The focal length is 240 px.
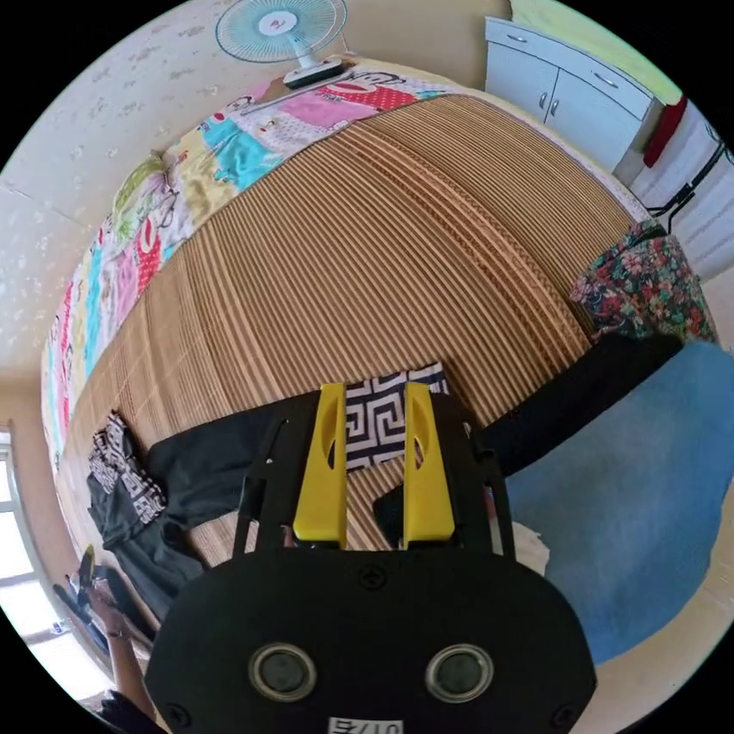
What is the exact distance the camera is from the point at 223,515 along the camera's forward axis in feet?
0.779

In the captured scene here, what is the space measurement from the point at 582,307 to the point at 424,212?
225mm

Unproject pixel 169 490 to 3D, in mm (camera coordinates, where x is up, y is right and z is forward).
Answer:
(-163, -280, 242)

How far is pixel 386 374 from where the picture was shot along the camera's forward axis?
0.777 feet

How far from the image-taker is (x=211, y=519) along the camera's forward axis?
0.788 feet

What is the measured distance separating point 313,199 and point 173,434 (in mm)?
389

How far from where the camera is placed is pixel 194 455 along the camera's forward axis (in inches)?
9.76

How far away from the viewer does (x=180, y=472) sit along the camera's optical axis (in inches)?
9.66

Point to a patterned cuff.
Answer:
[385, 422]

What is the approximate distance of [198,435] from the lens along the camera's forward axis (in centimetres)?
25.5

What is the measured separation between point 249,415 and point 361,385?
0.130 metres

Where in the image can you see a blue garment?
(638, 503)

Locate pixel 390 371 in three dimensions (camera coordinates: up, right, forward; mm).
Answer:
(-4, 23, 235)

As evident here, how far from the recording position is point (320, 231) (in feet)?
0.941

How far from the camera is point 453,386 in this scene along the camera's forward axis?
0.739ft
